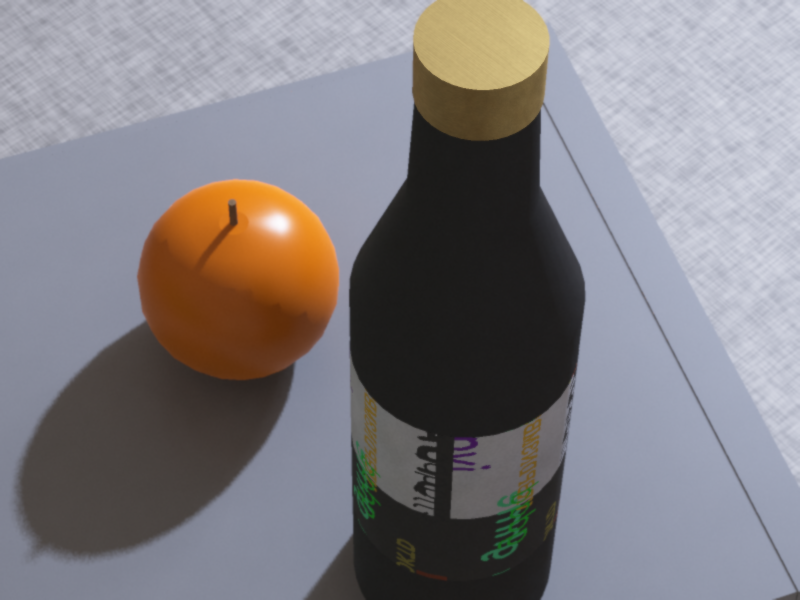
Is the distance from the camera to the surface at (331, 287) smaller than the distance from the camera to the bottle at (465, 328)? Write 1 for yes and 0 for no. 0
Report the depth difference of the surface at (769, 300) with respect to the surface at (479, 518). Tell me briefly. The gap is 72.8 cm.
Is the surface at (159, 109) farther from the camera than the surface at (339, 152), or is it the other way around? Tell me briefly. The surface at (159, 109) is the farther one.
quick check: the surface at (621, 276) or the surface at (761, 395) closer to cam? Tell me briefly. The surface at (621, 276) is the nearer one.
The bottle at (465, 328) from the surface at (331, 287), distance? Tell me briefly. Just about 15.8 cm.
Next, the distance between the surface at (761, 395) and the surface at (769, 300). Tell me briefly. Approximately 6.9 cm.
